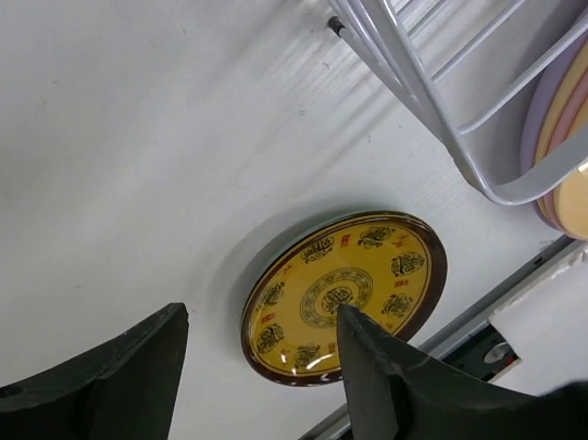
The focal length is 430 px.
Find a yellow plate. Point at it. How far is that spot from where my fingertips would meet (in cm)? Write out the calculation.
Where the fingertips would meet: pixel (259, 313), depth ≈ 14.9 cm
Yellow plate: pixel (375, 261), depth ≈ 28.4 cm
Ahead = object depth - fingertip depth = 28.4 - 14.9 = 13.5 cm
Right of the fingertips ≈ 7.2 cm
Down from the fingertips ≈ -2.0 cm
Total distance = √(ahead² + right² + down²) = √(13.5² + 7.2² + (-2.0)²) = 15.4 cm
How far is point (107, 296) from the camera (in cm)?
24.3
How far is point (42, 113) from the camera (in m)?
0.175
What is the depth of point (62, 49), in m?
0.164
